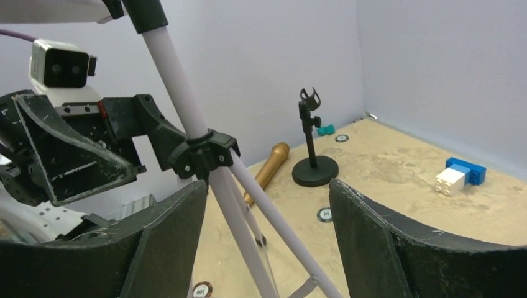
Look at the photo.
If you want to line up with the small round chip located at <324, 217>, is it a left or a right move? right
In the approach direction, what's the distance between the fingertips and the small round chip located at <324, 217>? 0.189 metres
